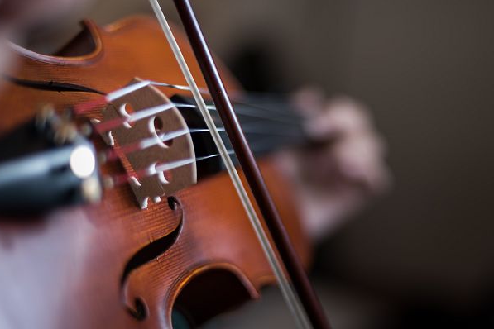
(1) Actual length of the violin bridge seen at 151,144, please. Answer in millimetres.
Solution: 40 millimetres
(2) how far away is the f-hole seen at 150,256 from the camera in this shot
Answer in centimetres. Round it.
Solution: 22 centimetres
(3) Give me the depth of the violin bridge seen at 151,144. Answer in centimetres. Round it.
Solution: 23 centimetres
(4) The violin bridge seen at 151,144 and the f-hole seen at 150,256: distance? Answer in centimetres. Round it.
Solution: 4 centimetres
